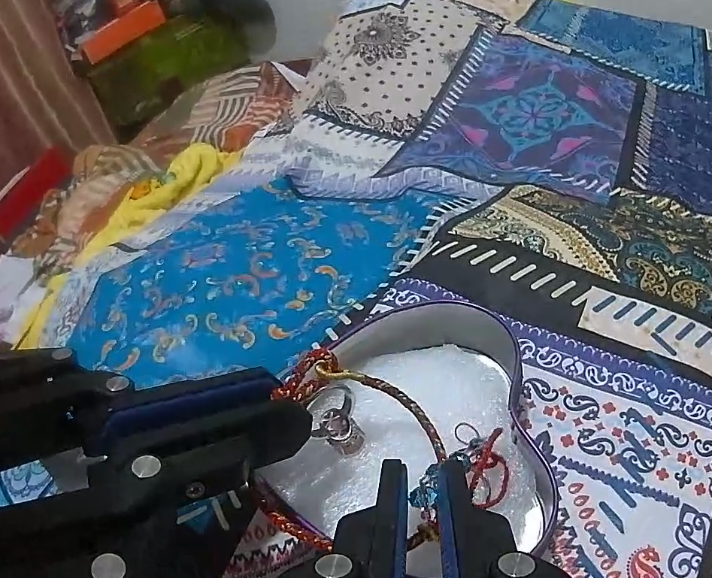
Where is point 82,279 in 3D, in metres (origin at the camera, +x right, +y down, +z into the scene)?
(-0.234, -0.016, 0.349)

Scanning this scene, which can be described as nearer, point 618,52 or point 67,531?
point 67,531

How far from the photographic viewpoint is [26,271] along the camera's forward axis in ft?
2.28

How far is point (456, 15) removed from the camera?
0.50 m

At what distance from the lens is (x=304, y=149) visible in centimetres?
43.3

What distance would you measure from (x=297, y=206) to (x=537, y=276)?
0.21 metres

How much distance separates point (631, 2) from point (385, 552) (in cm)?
138.3

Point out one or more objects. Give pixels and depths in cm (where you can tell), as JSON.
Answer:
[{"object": "heart-shaped purple tin", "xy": [465, 323], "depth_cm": 16.7}, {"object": "red braided cord bracelet", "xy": [428, 416]}, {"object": "silver ring", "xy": [337, 428]}]

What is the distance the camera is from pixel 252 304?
0.25 metres

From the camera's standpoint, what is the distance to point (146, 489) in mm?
84

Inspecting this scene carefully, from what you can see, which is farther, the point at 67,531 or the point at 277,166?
the point at 277,166

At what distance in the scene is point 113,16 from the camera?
1.17 meters

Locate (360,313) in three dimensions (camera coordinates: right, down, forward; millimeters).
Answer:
(2, 11, 207)

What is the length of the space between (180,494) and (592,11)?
2.509ft

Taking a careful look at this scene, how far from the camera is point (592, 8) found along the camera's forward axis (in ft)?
1.84

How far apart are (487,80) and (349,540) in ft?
1.59

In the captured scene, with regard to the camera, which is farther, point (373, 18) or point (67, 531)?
point (373, 18)

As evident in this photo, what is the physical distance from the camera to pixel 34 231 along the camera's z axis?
0.81 meters
